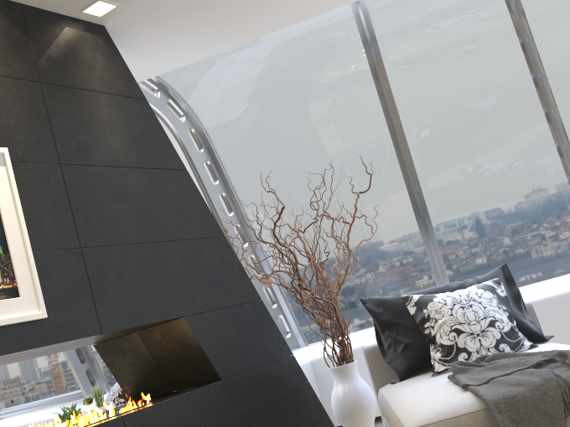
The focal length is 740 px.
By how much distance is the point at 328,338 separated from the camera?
662 cm

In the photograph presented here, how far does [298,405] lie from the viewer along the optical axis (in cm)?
475

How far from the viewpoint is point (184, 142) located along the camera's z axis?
20.2ft

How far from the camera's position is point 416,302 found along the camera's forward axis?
4.55m

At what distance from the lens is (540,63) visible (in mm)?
5869

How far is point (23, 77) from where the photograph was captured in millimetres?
3674

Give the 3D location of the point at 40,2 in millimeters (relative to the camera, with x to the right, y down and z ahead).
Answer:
(-1262, -1093, 3870)

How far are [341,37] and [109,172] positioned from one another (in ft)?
8.83

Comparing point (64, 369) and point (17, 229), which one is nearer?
point (17, 229)

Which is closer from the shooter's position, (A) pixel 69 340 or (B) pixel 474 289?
(A) pixel 69 340

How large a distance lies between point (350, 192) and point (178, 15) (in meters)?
2.43

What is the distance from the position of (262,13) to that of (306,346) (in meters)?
3.05

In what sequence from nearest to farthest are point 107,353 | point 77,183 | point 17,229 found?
point 17,229, point 77,183, point 107,353

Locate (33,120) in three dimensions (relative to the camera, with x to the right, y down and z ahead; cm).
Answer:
(-123, -46, 365)

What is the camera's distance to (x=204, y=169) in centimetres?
627

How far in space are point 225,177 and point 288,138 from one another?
0.65m

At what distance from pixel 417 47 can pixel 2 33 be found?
3.41m

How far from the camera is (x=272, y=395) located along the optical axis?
4547 mm

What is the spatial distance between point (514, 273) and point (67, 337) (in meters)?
4.11

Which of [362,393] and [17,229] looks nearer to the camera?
[17,229]

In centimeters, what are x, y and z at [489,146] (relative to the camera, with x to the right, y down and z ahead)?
(167, -54, 610)

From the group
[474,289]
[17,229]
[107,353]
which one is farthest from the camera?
[474,289]

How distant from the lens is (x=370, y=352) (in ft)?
16.2
